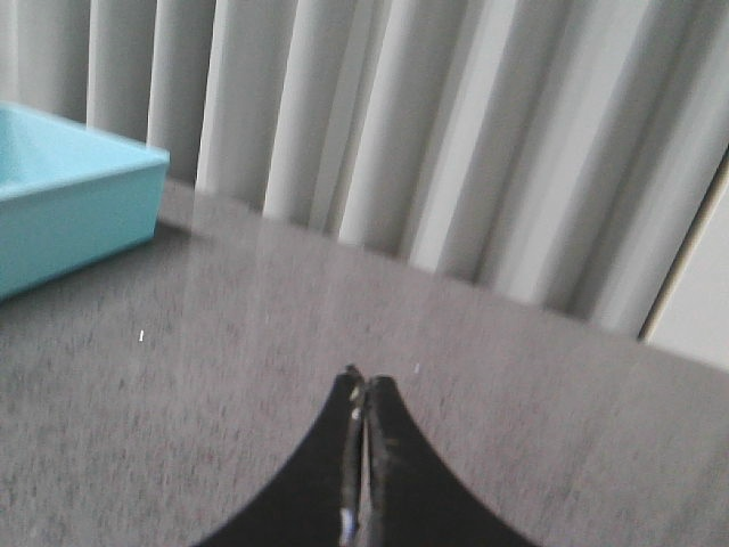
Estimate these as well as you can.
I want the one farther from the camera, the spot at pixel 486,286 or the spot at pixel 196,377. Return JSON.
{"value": "spot at pixel 486,286"}
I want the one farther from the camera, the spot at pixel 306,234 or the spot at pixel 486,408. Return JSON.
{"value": "spot at pixel 306,234"}
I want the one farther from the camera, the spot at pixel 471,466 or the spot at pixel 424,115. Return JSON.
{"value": "spot at pixel 424,115"}
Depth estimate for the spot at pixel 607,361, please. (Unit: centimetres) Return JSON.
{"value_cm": 61.8}
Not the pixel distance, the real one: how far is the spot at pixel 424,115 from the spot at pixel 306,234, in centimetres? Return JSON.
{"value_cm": 22.3}
